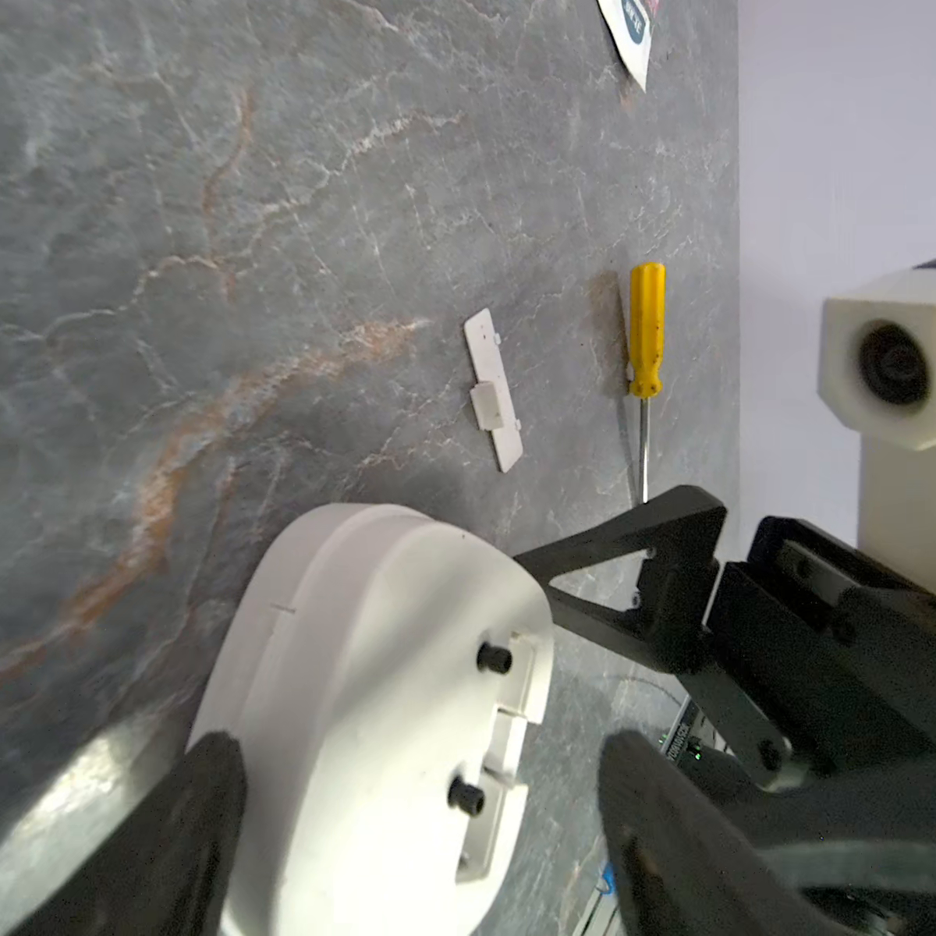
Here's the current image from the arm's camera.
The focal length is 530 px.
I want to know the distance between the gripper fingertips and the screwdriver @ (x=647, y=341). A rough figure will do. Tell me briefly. Measured from the fingertips, the screwdriver @ (x=647, y=341) is 26 centimeters away.
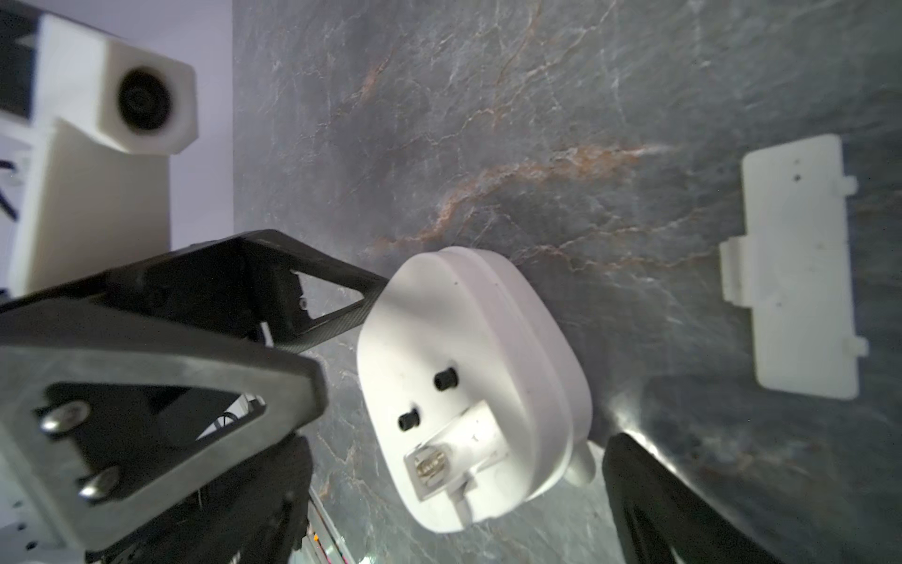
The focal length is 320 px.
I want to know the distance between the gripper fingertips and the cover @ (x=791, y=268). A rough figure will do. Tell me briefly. Measured from the fingertips, the cover @ (x=791, y=268) is 10 centimeters away.
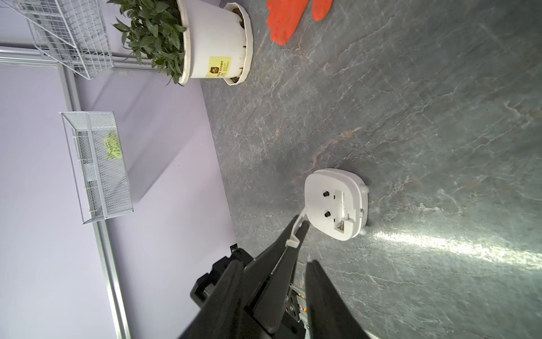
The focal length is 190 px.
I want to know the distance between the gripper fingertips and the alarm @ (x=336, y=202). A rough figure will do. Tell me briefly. Measured from the fingertips, the alarm @ (x=336, y=202) is 20 centimeters away.
